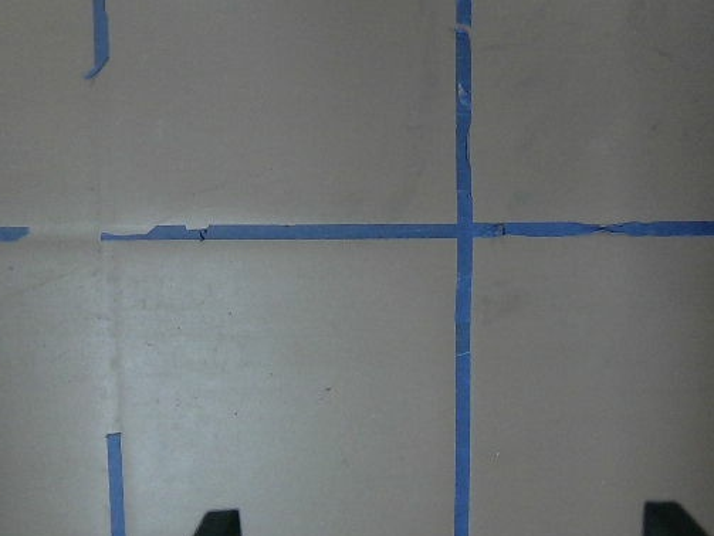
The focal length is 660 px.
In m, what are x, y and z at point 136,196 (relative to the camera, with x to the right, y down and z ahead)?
(-0.151, -0.049, 0.463)

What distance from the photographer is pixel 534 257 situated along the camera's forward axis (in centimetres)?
44.2

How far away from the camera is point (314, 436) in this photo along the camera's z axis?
1.523ft

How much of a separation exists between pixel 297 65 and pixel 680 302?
303 mm

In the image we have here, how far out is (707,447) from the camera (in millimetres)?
440

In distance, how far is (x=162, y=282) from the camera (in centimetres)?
46.6

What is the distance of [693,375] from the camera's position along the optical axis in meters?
0.438

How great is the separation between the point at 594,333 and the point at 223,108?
294 mm

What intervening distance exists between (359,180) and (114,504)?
29.1cm

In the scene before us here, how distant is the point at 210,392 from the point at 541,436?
0.765 feet

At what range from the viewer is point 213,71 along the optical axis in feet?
1.484

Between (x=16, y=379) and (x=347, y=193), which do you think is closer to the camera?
(x=347, y=193)

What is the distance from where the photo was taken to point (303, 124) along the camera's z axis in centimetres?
44.9

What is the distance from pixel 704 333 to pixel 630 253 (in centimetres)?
7.5

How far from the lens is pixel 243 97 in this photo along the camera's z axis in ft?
1.481

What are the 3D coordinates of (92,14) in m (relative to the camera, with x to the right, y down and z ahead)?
(-0.177, -0.170, 0.457)

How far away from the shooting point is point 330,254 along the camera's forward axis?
45.4 centimetres

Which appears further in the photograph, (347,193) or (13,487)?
(13,487)

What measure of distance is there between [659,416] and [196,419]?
32.2 cm

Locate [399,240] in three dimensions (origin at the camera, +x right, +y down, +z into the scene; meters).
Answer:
(0.029, -0.019, 0.449)

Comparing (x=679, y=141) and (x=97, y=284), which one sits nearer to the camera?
(x=679, y=141)
